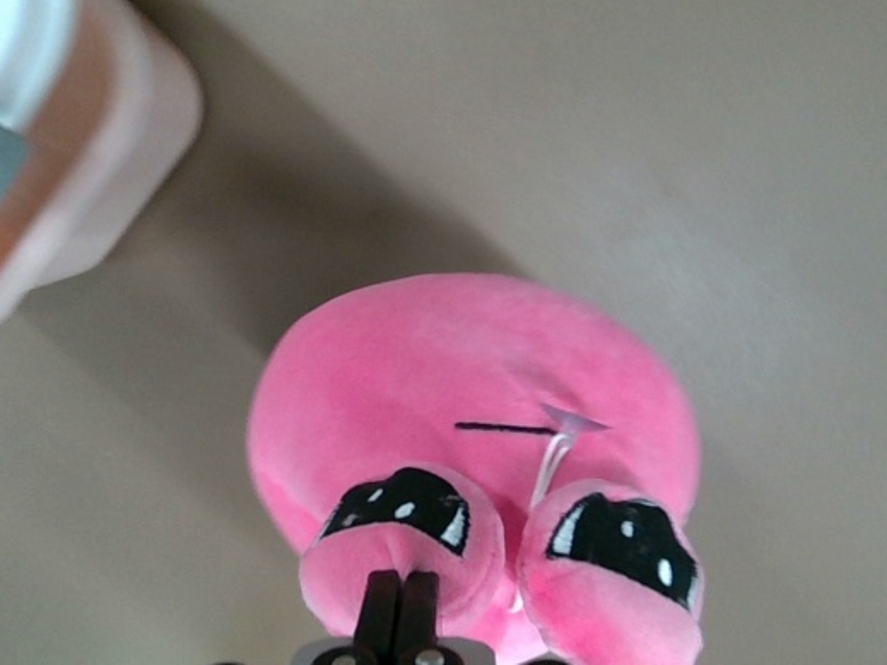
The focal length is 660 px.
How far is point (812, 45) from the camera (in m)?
0.431
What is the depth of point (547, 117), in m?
0.457
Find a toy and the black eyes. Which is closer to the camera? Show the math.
Toy: pixel (477, 399), depth ≈ 21.0 cm
Black eyes: pixel (399, 505), depth ≈ 17.0 cm
Depths: 17.0 < 21.0
Answer: black eyes
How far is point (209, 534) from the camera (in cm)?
56.0
